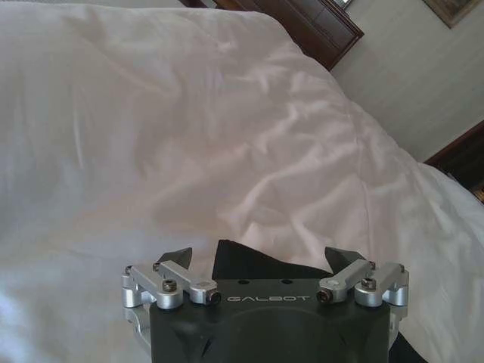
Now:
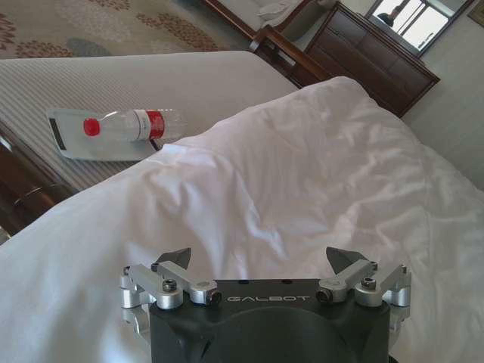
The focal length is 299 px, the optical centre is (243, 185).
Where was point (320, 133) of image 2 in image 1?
[211, 67]
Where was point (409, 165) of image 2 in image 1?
[338, 121]
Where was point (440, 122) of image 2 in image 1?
[363, 81]
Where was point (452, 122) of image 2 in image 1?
[374, 81]
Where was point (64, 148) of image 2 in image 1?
out of view
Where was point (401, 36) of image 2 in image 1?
out of view
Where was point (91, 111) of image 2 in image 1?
out of view
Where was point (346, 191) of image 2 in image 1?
[251, 161]
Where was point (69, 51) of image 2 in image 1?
out of view
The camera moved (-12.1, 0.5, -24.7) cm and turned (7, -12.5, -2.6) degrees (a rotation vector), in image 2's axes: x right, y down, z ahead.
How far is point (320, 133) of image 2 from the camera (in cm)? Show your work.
Match in image 1: (211, 67)
Lens distortion: small
Corrected for the turn = (211, 67) rotated by (-7, 12.5, 2.6) degrees = (281, 108)
Disparity in x = 281 - 320 = -39 px
Pixels from centre = 281 - 243 = 38 px
Depth = (focal length · move right - pixels from centre · move ahead) / disparity = (299 · (-12.1) - 38 · (-24.7)) / (-39) = (-3617.9 - (-938.6)) / (-39) = -2679.3 / (-39) = 68.7 cm
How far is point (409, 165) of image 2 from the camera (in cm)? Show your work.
Match in image 1: (338, 121)
Lens distortion: small
Corrected for the turn = (338, 121) rotated by (-7, 12.5, 2.6) degrees = (416, 160)
Disparity in x = 416 - 409 = 7 px, too small to triangulate
Estimated depth ≈ 97.6 cm
